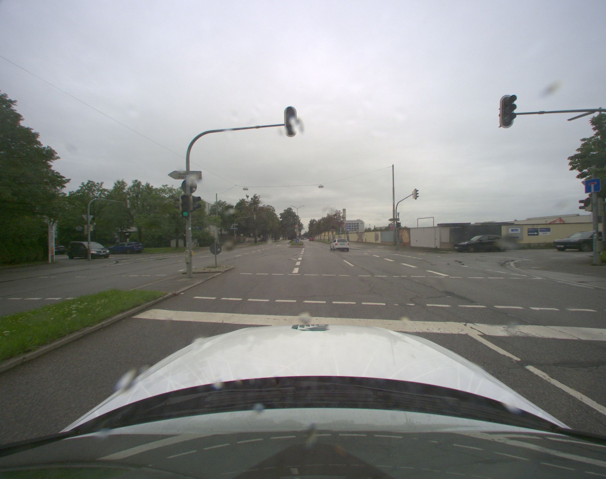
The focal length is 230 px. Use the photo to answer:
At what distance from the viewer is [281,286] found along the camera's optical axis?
23.2 feet

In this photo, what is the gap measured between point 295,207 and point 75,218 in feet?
141

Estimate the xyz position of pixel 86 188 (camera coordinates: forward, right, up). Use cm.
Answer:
(3513, -3415, 755)

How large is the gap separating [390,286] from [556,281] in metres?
5.90

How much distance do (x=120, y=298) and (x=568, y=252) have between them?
28497mm

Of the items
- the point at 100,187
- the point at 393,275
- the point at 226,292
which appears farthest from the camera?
the point at 100,187

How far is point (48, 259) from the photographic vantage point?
1703 centimetres

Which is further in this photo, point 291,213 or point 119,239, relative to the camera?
point 291,213

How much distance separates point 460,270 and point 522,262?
215 inches

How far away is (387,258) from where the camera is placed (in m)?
16.7

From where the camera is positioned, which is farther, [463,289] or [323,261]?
[323,261]

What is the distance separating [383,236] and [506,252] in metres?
18.0

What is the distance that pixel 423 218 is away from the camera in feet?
84.8

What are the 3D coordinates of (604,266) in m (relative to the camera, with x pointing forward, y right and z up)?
(9.65, 12.64, -1.21)

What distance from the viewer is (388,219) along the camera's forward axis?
26.4m

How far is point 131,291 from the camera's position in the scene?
19.0 ft

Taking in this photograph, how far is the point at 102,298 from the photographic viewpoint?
507 centimetres

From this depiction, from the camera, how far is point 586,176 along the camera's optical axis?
474 inches

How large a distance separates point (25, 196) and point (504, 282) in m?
24.5

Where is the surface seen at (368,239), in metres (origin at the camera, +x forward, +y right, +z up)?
(45.06, 12.22, -0.26)

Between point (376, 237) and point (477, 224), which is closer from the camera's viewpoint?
point (477, 224)

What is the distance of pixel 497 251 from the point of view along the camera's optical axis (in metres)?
21.5

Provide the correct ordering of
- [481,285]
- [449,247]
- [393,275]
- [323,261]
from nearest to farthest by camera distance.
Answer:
[481,285], [393,275], [323,261], [449,247]
